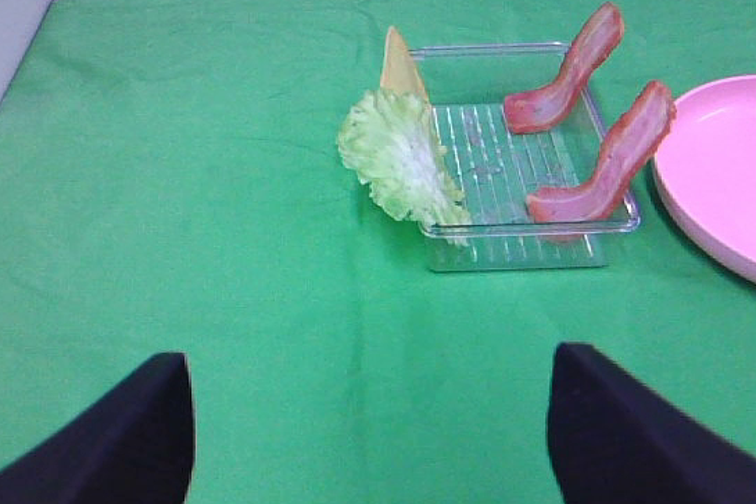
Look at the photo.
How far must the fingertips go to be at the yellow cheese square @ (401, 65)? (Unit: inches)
15.4 in
